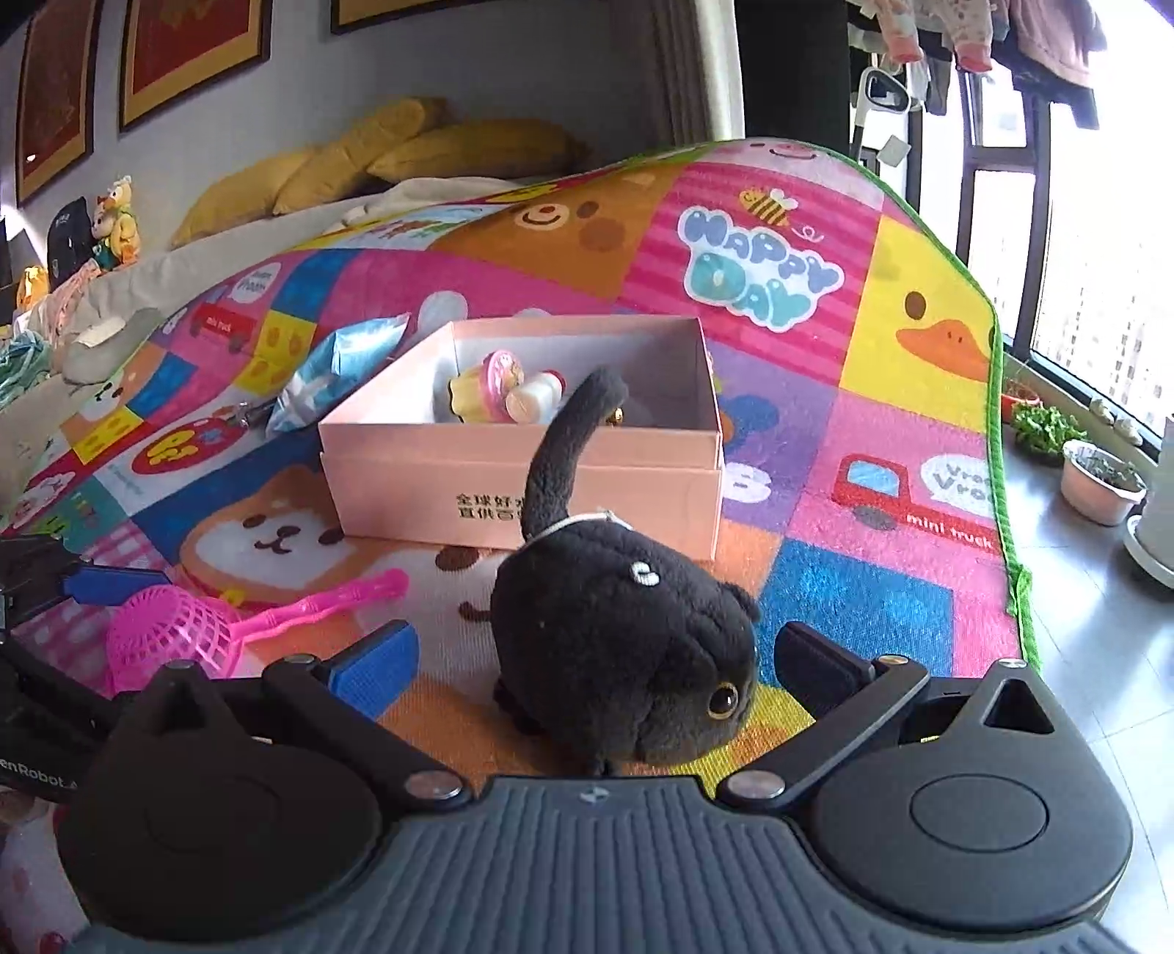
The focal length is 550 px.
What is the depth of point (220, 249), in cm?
100.1
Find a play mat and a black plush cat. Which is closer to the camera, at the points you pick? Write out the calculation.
Play mat: at (844, 456), depth ≈ 34.8 cm
Black plush cat: at (624, 654), depth ≈ 13.8 cm
Depths: 13.8 < 34.8
Closer: black plush cat
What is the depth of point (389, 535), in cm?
27.4
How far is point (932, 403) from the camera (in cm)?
38.0
